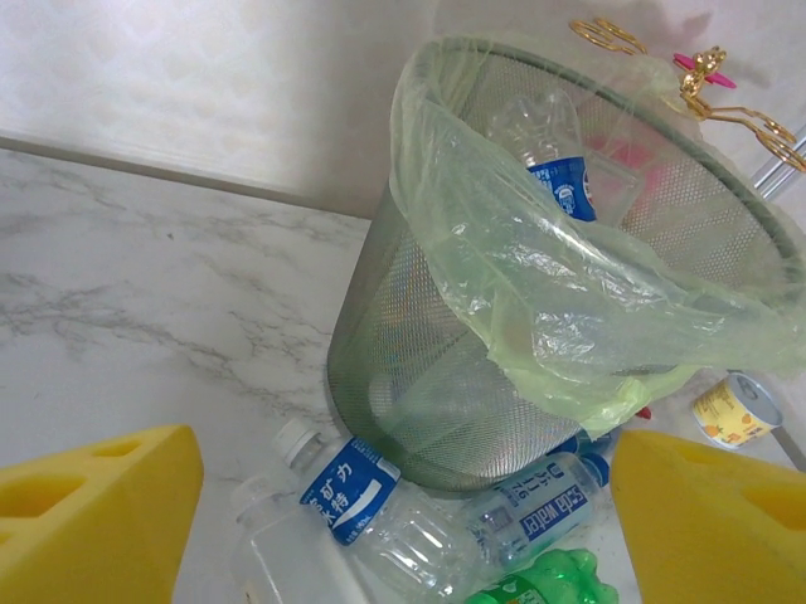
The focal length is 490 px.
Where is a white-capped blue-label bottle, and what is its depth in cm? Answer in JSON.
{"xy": [354, 488], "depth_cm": 32.9}
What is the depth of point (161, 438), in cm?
8.4
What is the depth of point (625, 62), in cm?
37.7
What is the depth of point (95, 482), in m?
0.070
